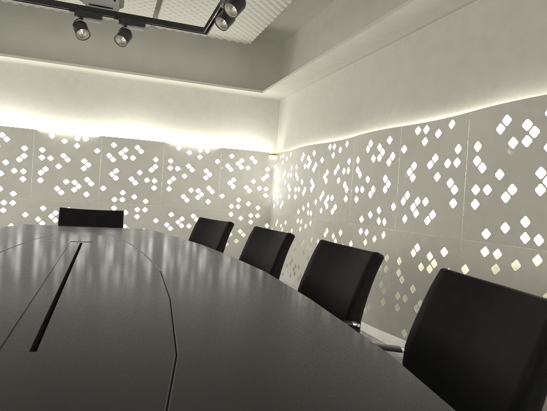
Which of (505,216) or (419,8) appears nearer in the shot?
(505,216)

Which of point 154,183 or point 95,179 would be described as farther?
point 154,183

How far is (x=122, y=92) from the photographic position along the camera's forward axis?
4.84 m

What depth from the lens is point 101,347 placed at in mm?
731

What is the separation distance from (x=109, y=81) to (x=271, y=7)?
6.12 ft

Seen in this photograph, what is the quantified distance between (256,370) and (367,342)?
258 millimetres

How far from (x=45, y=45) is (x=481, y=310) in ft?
15.7

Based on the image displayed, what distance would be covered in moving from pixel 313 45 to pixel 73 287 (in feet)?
12.9

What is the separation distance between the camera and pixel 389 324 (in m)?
3.01

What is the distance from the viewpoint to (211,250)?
2119 millimetres

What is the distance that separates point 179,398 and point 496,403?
1.93 ft

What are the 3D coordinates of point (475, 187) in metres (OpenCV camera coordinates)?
(1.04, -0.09, 2.47)

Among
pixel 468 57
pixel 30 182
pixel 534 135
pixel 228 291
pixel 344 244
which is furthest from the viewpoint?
pixel 30 182

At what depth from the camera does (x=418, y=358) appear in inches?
44.5

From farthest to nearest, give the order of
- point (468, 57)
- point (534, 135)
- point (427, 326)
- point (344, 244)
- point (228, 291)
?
point (344, 244) → point (468, 57) → point (534, 135) → point (228, 291) → point (427, 326)

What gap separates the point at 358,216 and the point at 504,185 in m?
1.35

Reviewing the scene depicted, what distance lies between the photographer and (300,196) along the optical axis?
451cm

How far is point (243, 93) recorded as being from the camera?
16.9 ft

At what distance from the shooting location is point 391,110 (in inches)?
128

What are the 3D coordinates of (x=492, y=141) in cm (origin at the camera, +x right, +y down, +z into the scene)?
(104, -30, 228)

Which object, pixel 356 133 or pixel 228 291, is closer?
pixel 228 291

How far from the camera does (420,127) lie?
2.85 meters

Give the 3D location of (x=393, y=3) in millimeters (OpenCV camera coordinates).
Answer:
(827, -1391, 3305)
